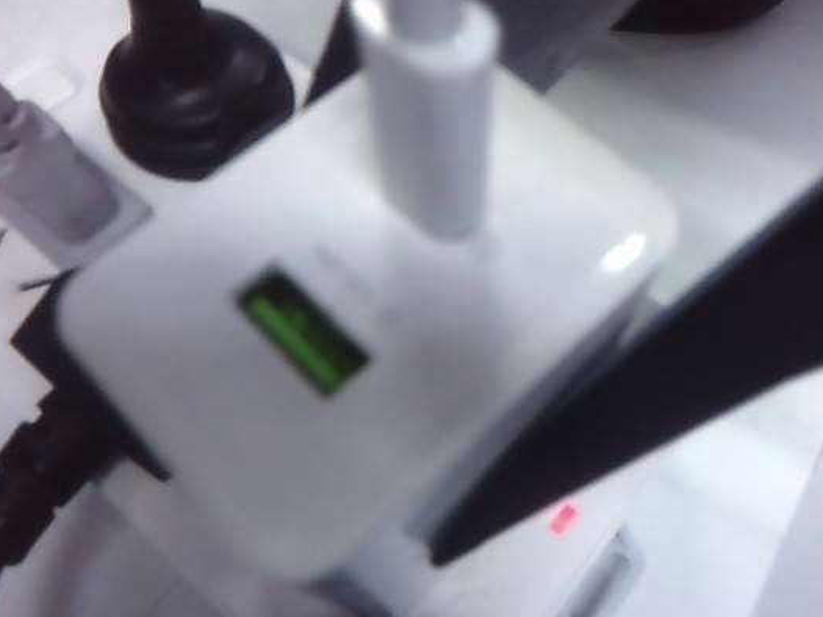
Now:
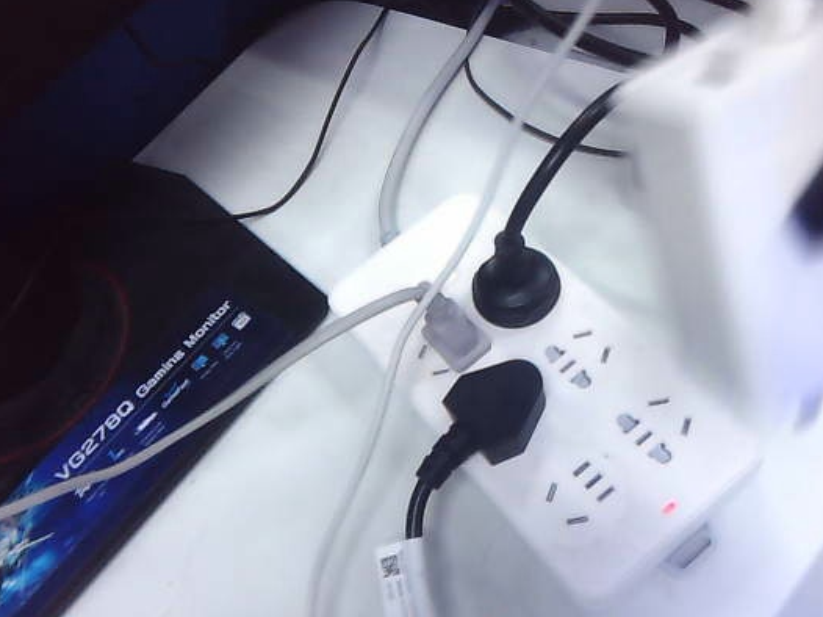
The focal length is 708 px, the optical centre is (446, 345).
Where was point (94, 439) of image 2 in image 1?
out of view
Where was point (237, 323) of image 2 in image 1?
out of view
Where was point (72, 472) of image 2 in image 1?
out of view
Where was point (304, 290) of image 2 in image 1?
out of view
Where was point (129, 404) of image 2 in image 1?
out of view
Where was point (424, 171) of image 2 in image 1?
out of view
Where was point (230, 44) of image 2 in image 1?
out of view
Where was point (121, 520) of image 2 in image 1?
out of view
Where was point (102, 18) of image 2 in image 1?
out of view
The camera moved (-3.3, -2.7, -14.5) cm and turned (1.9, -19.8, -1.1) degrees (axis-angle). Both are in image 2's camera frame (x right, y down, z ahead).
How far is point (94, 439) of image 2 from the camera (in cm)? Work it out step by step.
Same point in image 1: out of view, so can't triangulate
Estimated depth ≈ 33.7 cm
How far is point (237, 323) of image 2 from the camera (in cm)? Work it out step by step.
Same point in image 1: out of view, so can't triangulate
Estimated depth ≈ 35.8 cm
